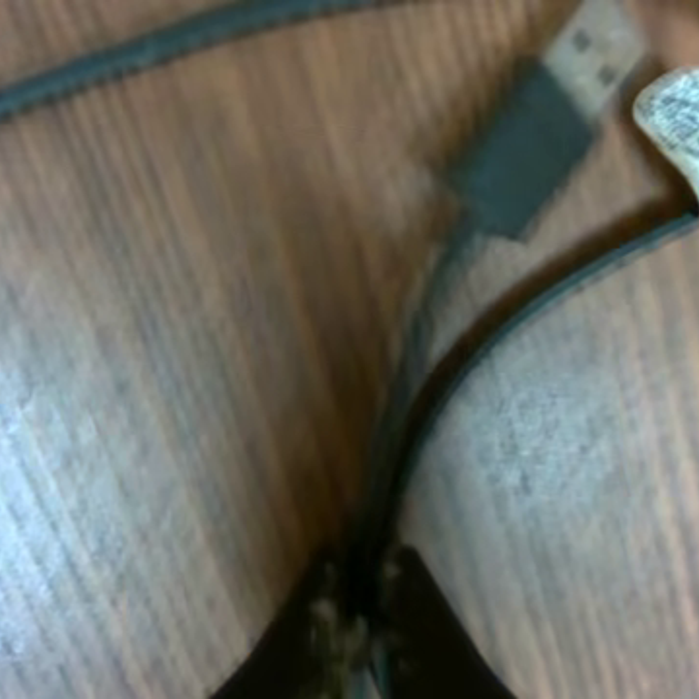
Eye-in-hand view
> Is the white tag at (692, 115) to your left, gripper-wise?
No.
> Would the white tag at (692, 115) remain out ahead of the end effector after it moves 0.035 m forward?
No.
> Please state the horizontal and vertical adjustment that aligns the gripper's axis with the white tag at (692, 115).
0.042 m right, 0.064 m up.
